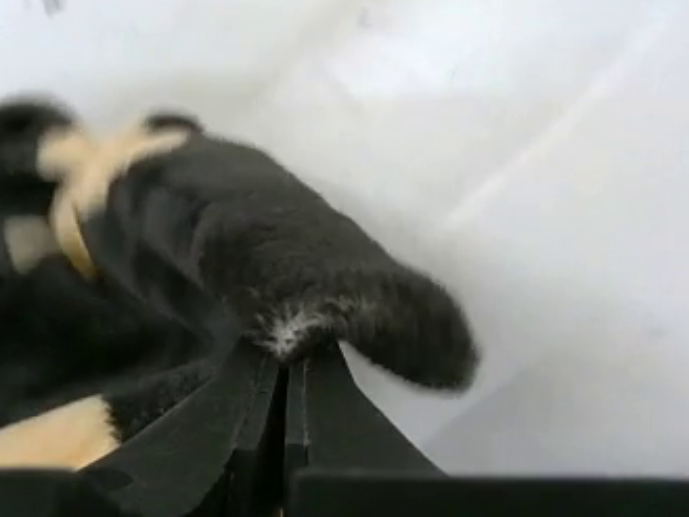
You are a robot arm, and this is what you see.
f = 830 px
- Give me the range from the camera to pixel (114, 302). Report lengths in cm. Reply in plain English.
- Pixel (114, 302) has a depth from the camera of 26.6 cm.
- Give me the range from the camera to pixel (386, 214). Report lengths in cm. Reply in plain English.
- Pixel (386, 214) has a depth from the camera of 30.8 cm.
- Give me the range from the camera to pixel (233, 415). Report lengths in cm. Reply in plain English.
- Pixel (233, 415) has a depth from the camera of 9.4 cm.
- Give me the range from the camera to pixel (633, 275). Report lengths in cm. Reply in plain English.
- Pixel (633, 275) has a depth from the camera of 28.3 cm.
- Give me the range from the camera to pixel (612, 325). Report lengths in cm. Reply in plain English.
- Pixel (612, 325) has a depth from the camera of 28.0 cm.
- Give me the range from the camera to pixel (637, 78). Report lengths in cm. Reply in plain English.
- Pixel (637, 78) has a depth from the camera of 30.2 cm.
